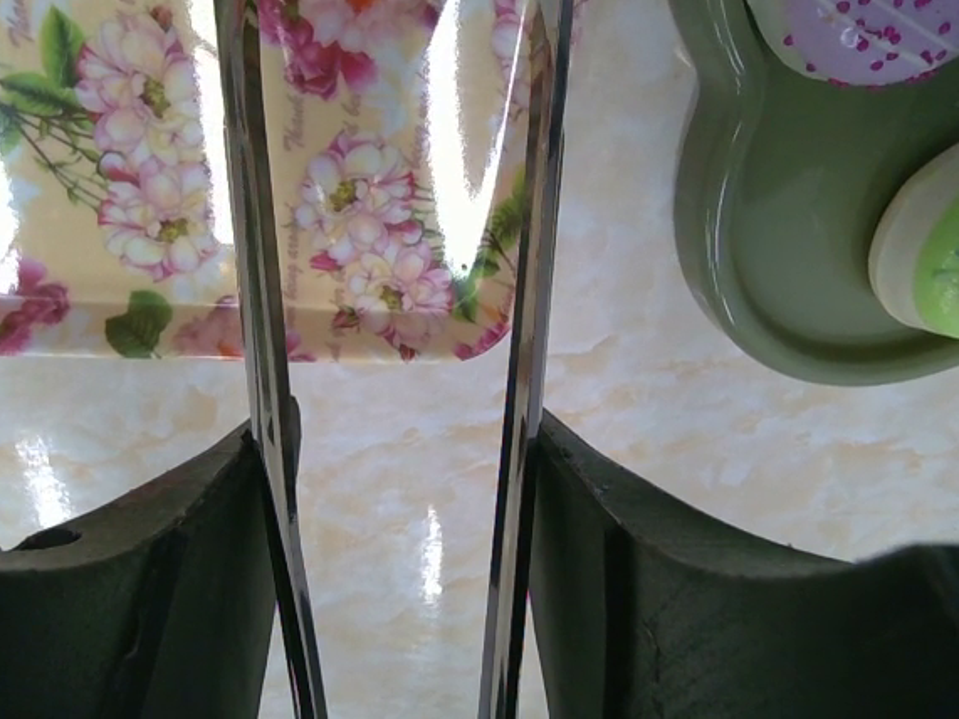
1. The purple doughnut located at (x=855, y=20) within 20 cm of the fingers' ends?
Yes
